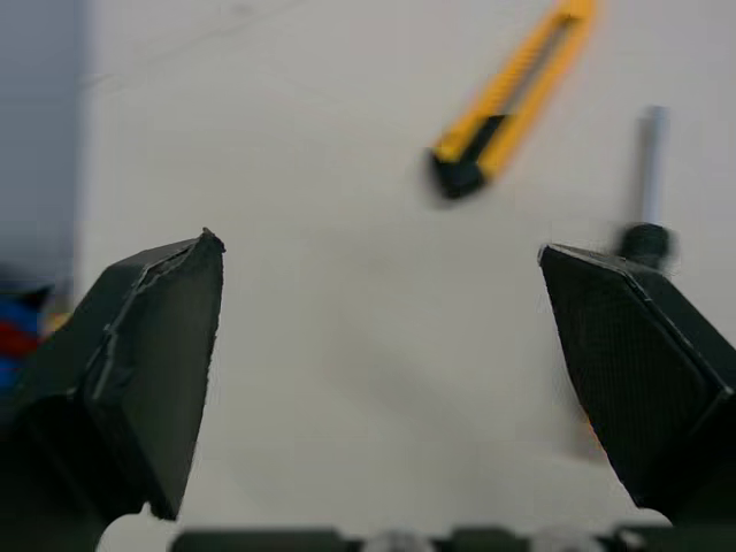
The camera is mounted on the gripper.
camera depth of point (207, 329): 89 mm
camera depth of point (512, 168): 219 mm
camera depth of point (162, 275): 69 mm
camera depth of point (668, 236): 182 mm
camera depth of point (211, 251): 94 mm
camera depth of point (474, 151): 229 mm
